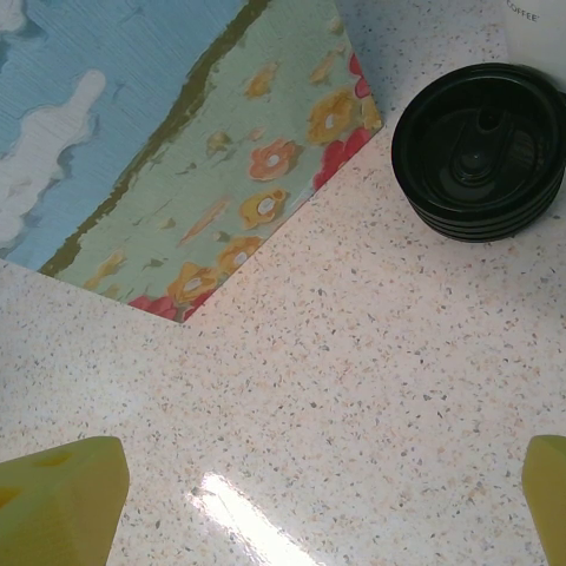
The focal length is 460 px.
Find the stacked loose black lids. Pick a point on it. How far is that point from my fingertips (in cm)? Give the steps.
Where the fingertips would meet: at (323, 459), depth: about 9.3 cm
Stacked loose black lids: at (480, 147), depth: about 25.5 cm
Ahead = object depth - fingertip depth = 25.5 - 9.3 = 16.2 cm
Right of the fingertips: about 8.9 cm
Down from the fingertips: about -11.2 cm
Distance = sqrt(ahead^2 + right^2 + down^2) = sqrt(16.2^2 + 8.9^2 + (-11.2)^2) = 21.6 cm
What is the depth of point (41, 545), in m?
0.067
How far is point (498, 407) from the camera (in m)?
0.252
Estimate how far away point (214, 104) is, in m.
0.229
